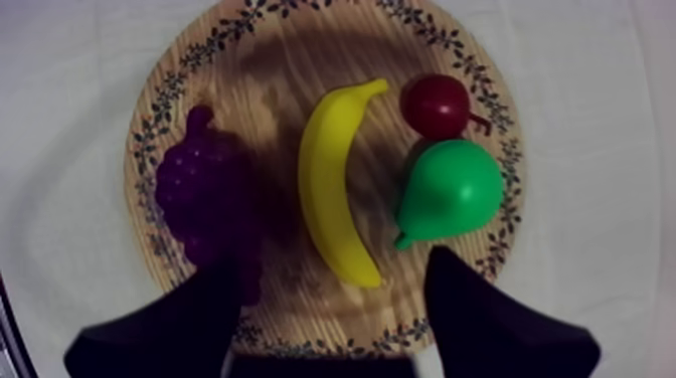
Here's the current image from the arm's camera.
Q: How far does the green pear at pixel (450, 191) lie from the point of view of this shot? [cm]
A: Close to 24.2 centimeters.
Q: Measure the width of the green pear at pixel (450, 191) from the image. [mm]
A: Maybe 70 millimeters.
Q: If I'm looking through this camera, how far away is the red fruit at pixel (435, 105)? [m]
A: That's 0.248 meters.
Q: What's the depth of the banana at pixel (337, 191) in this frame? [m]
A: Depth: 0.248 meters.
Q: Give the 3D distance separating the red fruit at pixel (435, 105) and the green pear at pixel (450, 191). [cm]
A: Around 5.7 centimeters.
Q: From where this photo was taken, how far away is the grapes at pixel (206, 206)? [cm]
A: It's 21.9 centimeters away.
